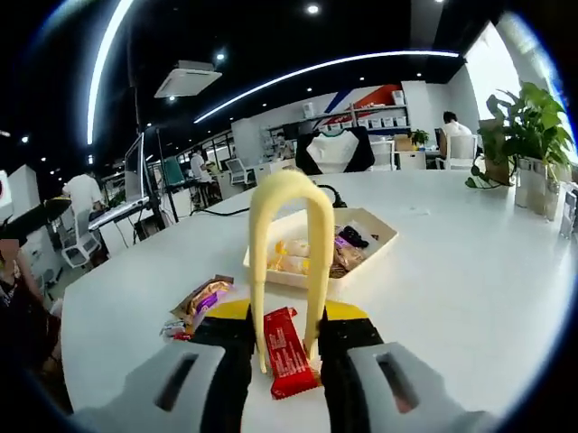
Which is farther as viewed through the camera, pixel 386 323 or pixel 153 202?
pixel 153 202

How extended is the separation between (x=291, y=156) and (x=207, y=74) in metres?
2.579

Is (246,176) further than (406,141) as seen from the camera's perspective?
Yes

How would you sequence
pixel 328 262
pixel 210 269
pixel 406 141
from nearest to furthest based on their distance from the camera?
1. pixel 328 262
2. pixel 210 269
3. pixel 406 141

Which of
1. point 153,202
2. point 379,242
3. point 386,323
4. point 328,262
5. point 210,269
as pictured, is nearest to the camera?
point 328,262

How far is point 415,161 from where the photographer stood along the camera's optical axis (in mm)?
2058

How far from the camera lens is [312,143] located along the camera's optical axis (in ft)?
3.616

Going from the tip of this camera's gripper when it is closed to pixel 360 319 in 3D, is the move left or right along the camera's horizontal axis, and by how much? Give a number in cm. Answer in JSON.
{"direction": "right", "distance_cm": 2.3}

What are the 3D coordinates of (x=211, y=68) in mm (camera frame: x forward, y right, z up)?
(2186, -1206, 2368)

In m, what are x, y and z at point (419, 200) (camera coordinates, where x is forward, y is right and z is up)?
(0.379, 0.320, 0.036)

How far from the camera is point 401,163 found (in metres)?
2.169

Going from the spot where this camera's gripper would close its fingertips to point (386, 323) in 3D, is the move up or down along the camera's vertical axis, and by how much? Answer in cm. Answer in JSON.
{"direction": "down", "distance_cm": 3.9}

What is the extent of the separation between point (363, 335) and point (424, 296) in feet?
0.440

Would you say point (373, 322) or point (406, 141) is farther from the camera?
point (406, 141)

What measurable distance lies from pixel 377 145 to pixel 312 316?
2264 mm

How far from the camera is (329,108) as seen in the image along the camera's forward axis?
15.239 feet

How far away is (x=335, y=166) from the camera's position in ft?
3.403

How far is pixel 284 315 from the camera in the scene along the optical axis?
0.479 ft

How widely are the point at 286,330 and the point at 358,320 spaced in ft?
0.253

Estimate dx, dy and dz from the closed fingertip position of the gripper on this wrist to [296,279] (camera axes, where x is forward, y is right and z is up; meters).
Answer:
(0.052, -0.002, -0.007)

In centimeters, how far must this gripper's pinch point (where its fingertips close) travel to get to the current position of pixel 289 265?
8.0

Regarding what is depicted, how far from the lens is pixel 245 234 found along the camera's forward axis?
39.1 centimetres

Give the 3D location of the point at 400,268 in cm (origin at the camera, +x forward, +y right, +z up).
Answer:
(19.2, 13.5, -6.3)

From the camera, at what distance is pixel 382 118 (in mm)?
3734

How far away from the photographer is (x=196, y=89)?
259.1 cm

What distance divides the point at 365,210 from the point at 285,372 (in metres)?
0.269

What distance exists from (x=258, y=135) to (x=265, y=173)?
2.897 m
